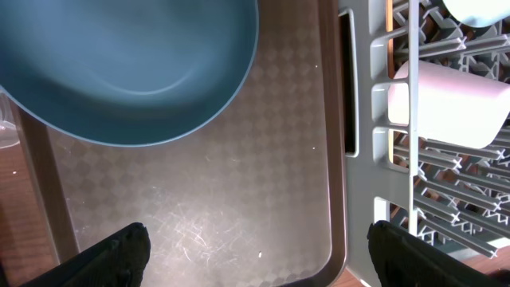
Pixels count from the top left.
The up/down offset of the dark blue plate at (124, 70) from the tool axis, in the tool frame, is 28 mm up.
Projected onto the approach axis, the distance from the fingertips to the dark blue plate comes to 170 mm.
To be in line with the dark blue plate, the fingertips should slide 121 mm left.
